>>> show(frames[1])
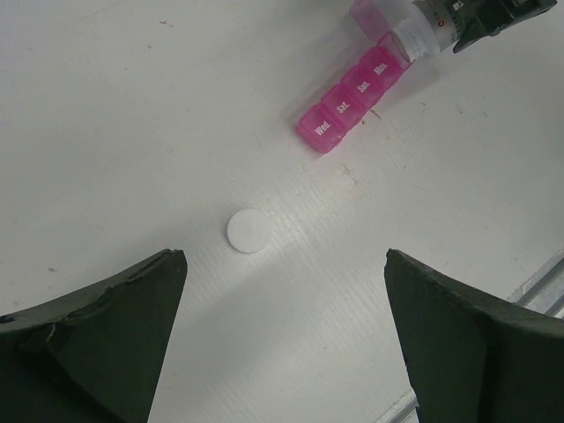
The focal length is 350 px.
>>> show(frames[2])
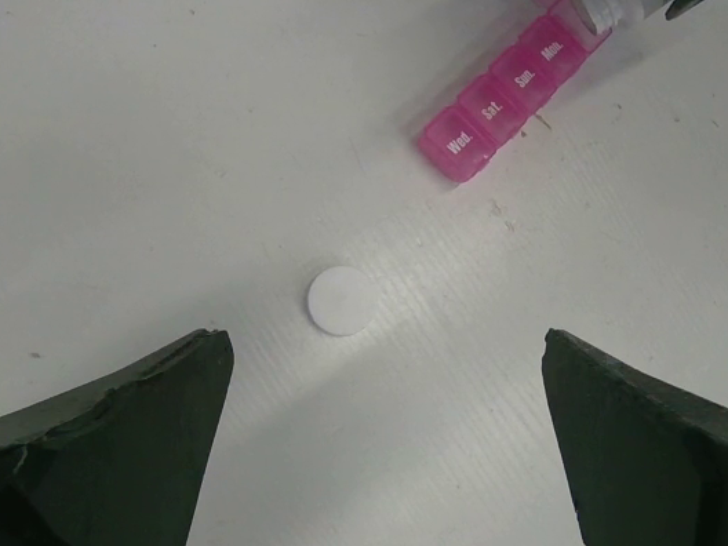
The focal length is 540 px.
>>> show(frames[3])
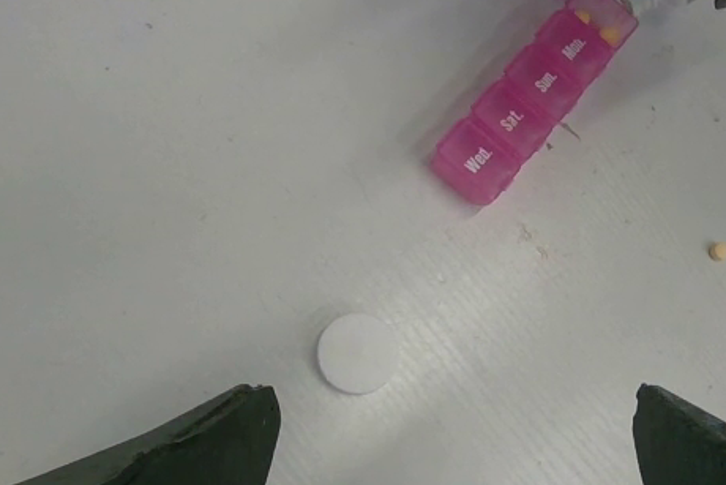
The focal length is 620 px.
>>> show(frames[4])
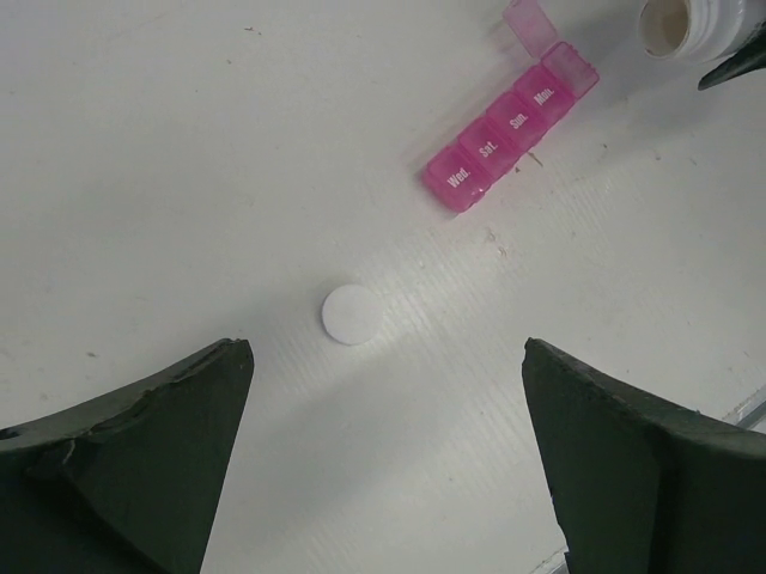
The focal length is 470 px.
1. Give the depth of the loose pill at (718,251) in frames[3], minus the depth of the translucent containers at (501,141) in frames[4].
1.9 in
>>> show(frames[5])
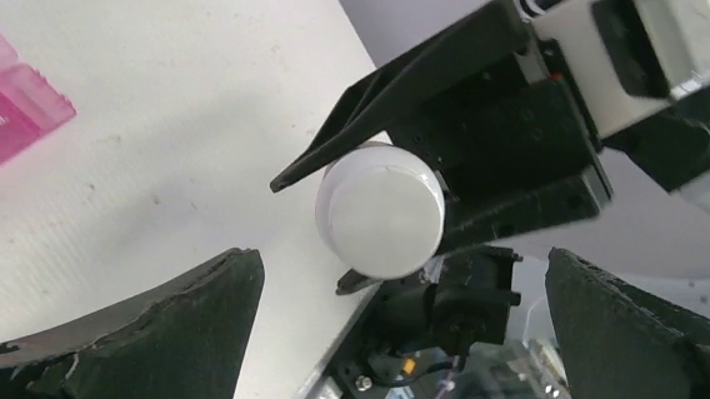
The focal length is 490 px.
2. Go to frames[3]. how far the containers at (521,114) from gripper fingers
8.3 in
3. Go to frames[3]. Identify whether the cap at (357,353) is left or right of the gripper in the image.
left
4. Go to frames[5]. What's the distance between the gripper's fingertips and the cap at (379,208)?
0.9 in
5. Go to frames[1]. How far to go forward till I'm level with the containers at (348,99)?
8.0 in
